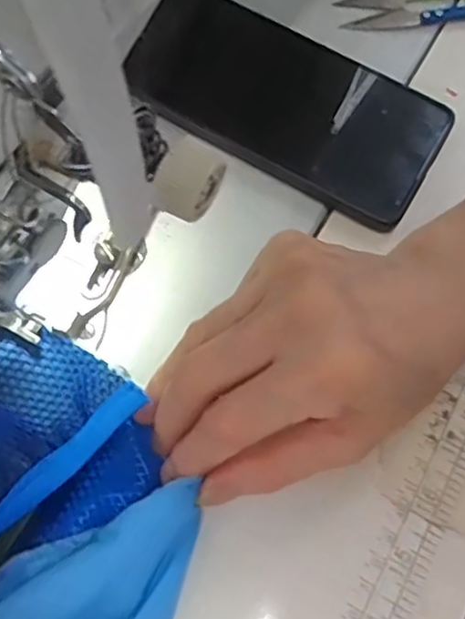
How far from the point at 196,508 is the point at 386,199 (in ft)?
0.530

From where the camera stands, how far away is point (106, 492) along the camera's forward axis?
0.822 ft

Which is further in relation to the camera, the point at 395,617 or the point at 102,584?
the point at 395,617

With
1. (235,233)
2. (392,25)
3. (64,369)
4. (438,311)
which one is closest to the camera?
(438,311)

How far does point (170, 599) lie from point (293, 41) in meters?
0.265

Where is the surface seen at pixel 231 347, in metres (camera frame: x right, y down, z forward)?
(0.000, 0.013, 0.223)

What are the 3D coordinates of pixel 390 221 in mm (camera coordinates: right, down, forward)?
(73, -41, 298)

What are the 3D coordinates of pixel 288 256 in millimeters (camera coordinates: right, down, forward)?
(20, -19, 230)

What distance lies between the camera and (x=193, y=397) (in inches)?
8.98

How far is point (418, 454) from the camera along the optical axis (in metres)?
0.267

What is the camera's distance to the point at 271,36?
1.080 feet

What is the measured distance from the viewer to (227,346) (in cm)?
22.4

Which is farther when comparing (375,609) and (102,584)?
(375,609)

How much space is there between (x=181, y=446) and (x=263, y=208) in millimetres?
123

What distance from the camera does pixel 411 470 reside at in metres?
0.265

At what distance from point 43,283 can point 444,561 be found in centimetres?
19.8

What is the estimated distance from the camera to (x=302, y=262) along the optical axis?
0.222 metres

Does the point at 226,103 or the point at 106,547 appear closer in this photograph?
the point at 106,547

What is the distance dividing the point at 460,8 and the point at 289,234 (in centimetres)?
20.0

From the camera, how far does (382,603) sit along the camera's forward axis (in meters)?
0.247

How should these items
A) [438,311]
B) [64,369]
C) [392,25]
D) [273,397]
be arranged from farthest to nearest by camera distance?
[392,25], [64,369], [438,311], [273,397]

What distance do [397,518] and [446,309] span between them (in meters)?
0.085

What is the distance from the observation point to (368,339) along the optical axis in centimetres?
21.2
